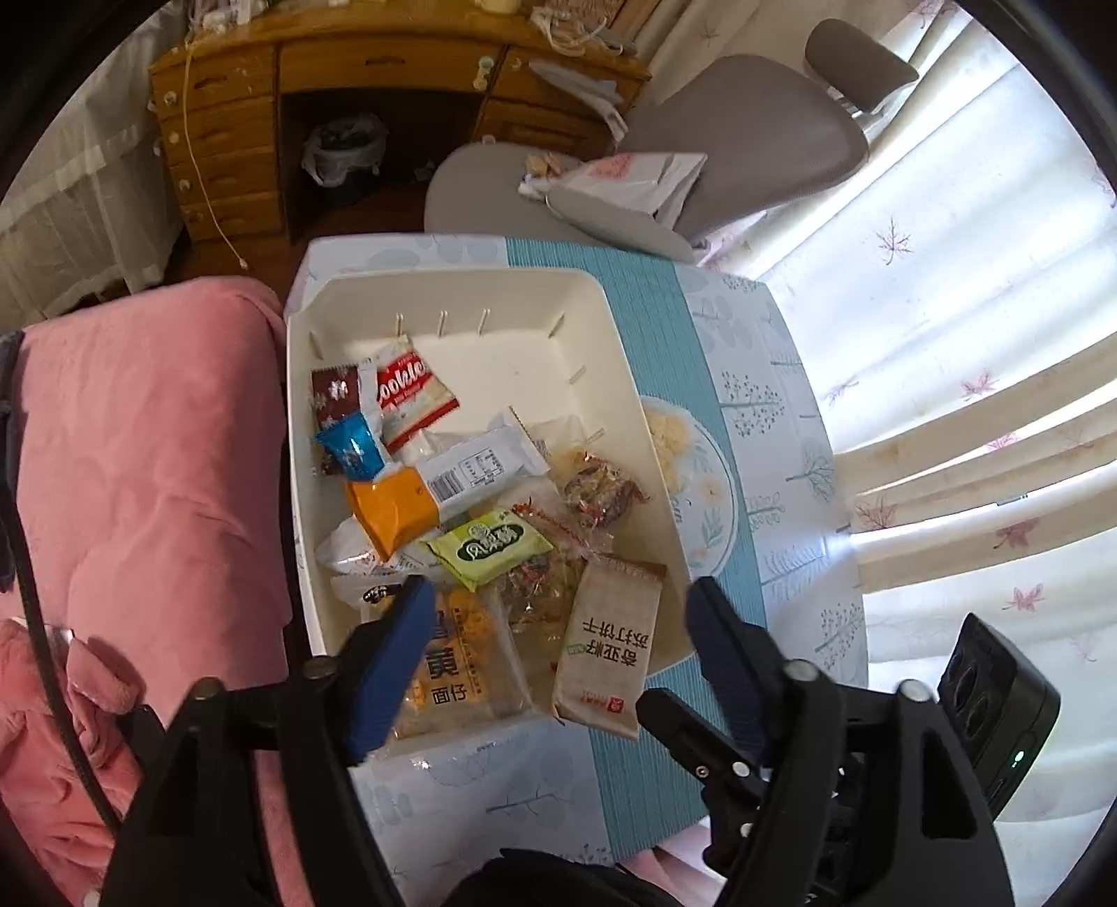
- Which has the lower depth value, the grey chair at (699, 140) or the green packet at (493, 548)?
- Should be the green packet.
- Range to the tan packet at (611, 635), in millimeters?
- Maybe 261 millimeters.
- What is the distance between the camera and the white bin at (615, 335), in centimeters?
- About 33.0 centimeters.
